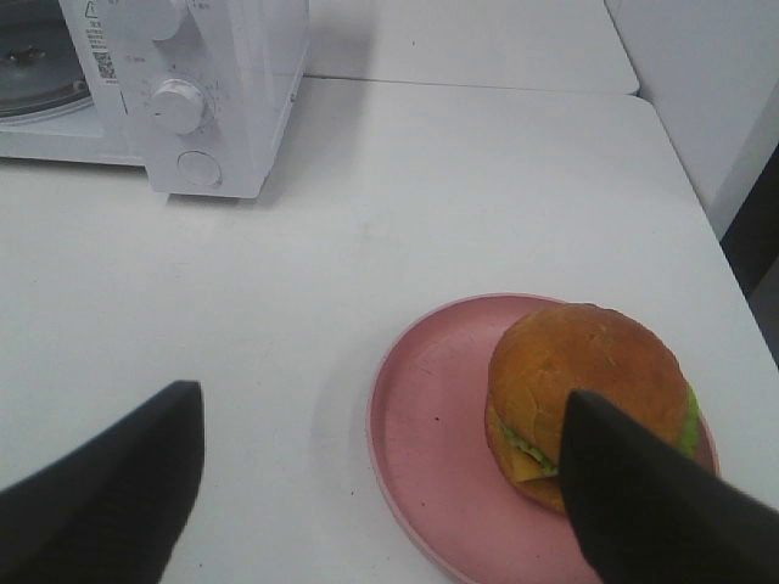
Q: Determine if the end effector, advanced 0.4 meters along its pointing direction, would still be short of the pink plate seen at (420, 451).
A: no
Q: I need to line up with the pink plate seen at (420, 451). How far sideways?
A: right by 23 millimeters
